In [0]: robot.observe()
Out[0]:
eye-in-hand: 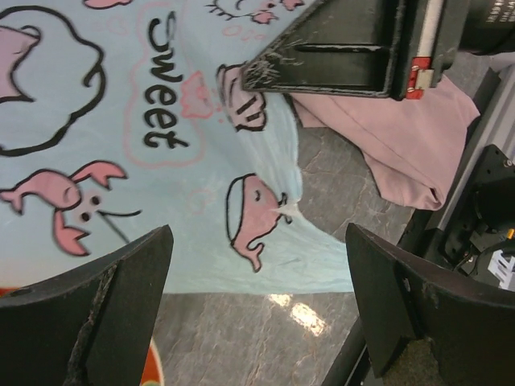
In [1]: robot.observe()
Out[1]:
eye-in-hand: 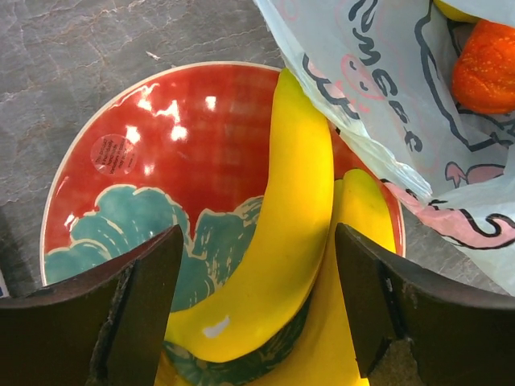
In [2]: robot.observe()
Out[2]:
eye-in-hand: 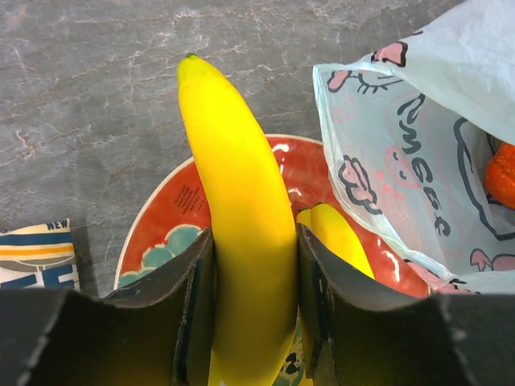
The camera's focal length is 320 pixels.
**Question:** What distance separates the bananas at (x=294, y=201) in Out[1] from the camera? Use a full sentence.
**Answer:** Seen from the camera, the bananas at (x=294, y=201) in Out[1] lies at a depth of 14.3 cm.

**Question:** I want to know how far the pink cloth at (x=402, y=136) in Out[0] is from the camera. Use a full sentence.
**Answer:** The depth of the pink cloth at (x=402, y=136) in Out[0] is 35.7 cm.

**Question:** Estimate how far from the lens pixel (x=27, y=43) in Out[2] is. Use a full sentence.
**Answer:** The range from the camera to pixel (x=27, y=43) in Out[2] is 23.9 cm.

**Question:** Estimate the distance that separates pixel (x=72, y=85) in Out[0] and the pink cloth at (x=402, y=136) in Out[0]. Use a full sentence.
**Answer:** Measured point to point, pixel (x=72, y=85) in Out[0] and the pink cloth at (x=402, y=136) in Out[0] are 32.8 cm apart.

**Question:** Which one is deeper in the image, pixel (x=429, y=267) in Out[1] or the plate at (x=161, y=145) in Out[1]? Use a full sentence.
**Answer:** Comparing how far the plate at (x=161, y=145) in Out[1] and pixel (x=429, y=267) in Out[1] are from the camera, the farther is pixel (x=429, y=267) in Out[1].

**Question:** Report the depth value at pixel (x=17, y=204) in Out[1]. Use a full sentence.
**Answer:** Along the camera's viewing axis, pixel (x=17, y=204) in Out[1] is 19.0 cm out.

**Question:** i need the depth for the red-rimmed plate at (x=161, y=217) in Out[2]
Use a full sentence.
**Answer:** The z-distance from the camera to the red-rimmed plate at (x=161, y=217) in Out[2] is 21.1 cm.

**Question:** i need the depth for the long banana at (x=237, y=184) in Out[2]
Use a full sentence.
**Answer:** The depth of the long banana at (x=237, y=184) in Out[2] is 11.5 cm.

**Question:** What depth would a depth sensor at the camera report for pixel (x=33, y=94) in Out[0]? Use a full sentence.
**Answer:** By my estimate, pixel (x=33, y=94) in Out[0] is 22.8 cm from the camera.

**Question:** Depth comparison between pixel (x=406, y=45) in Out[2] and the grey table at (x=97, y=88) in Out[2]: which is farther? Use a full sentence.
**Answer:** Of pixel (x=406, y=45) in Out[2] and the grey table at (x=97, y=88) in Out[2], the camera is farther from the grey table at (x=97, y=88) in Out[2].

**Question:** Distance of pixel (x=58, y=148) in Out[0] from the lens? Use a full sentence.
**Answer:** The depth of pixel (x=58, y=148) in Out[0] is 22.5 cm.

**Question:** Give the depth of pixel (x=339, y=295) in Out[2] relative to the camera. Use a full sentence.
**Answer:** Looking through the camera, pixel (x=339, y=295) in Out[2] is about 6.5 cm away.

